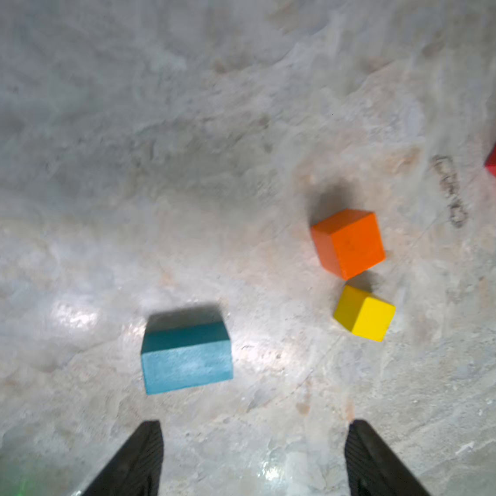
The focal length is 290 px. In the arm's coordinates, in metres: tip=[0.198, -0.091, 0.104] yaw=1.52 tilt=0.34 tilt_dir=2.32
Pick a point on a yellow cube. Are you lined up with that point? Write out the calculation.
Yellow cube: at (365, 313)
Spot straight below the gripper: (217, 323)
Gap right in the picture ≈ 0.091 m
Gap up in the picture ≈ 0.002 m
Picture right, in the arm's axes = (cos(yaw), sin(yaw)) = (cos(1.52), sin(1.52)) = (0.051, 0.999)
Picture up, in the arm's axes = (-sin(yaw), cos(yaw)) = (-0.999, 0.051)
Move = gap right · picture right + gap up · picture up = 0.091 · (0.051, 0.999) + 0.002 · (-0.999, 0.051) = (0.003, 0.091) m
New position = tip + move = (0.198, -0.091) + (0.003, 0.091) = (0.201, 0.000) m
Length of the move = √(0.003² + 0.091²) = 0.091 m
Lined up (within 0.02 m)? 0.091 ≥ 0.02, so no
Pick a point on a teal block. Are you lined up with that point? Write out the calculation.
Teal block: at (186, 359)
Spot straight below the gripper: (217, 323)
Gap right in the picture ≈ -0.019 m
Gap up in the picture ≈ -0.013 m
Picture right, in the arm's axes = (cos(yaw), sin(yaw)) = (cos(1.52), sin(1.52)) = (0.051, 0.999)
Picture up, in the arm's axes = (-sin(yaw), cos(yaw)) = (-0.999, 0.051)
Move = gap right · picture right + gap up · picture up = -0.019 · (0.051, 0.999) + (-0.013) · (-0.999, 0.051) = (0.012, -0.020) m
New position = tip + move = (0.198, -0.091) + (0.012, -0.020) = (0.210, -0.111) m
Length of the move = √(0.012² + (-0.020)²) = 0.023 m
Lined up (within 0.02 m)? 0.023 ≥ 0.02, so no
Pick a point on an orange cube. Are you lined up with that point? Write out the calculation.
Orange cube: at (348, 243)
Spot straight below the gripper: (217, 323)
Gap right in the picture ≈ 0.073 m
Gap up in the picture ≈ 0.045 m
Picture right, in the arm's axes = (cos(yaw), sin(yaw)) = (cos(1.52), sin(1.52)) = (0.051, 0.999)
Picture up, in the arm's axes = (-sin(yaw), cos(yaw)) = (-0.999, 0.051)
Move = gap right · picture right + gap up · picture up = 0.073 · (0.051, 0.999) + 0.045 · (-0.999, 0.051) = (-0.041, 0.075) m
New position = tip + move = (0.198, -0.091) + (-0.041, 0.075) = (0.157, -0.016) m
Length of the move = √((-0.041)² + 0.075²) = 0.085 m
Lined up (within 0.02 m)? 0.085 ≥ 0.02, so no
